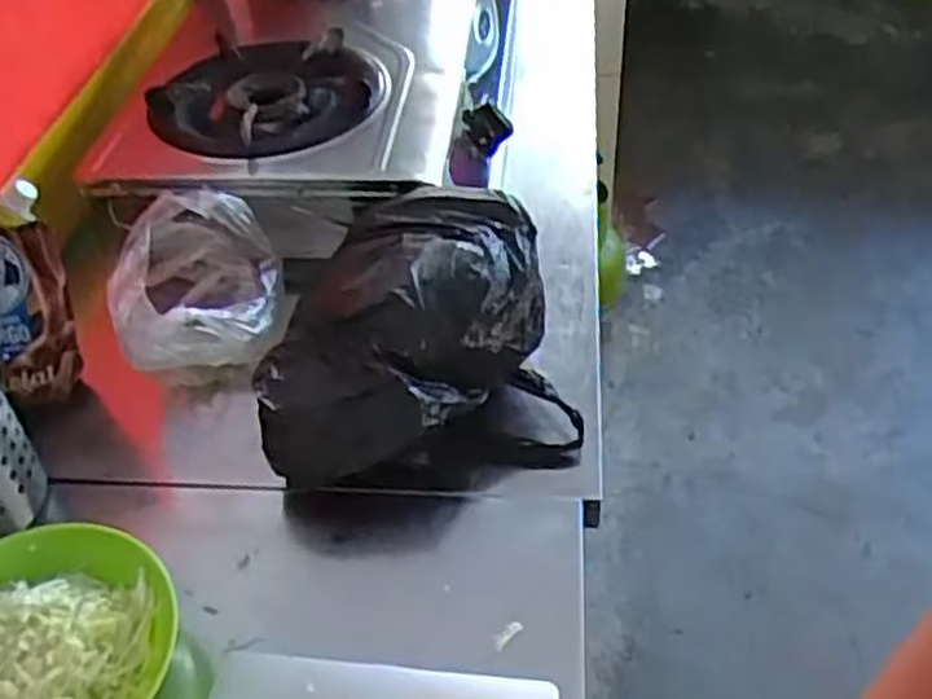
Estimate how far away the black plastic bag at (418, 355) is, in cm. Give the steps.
Edges: (258, 415), (581, 415)
Physical span ≈ 24.7 cm
Span in pixels = 581 − 258 = 323 px
Focal length ≈ 940 px
Depth = focal length × physical span / span in pixels = 940 × 24.7 / 323 = 71.9 cm
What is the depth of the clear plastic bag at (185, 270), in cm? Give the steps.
Edges: (195, 190), (195, 367)
Physical span ≈ 14.3 cm
Span in pixels = 367 − 190 = 177 px
Depth = focal length × physical span / span in pixels = 940 × 14.3 / 177 = 75.9 cm
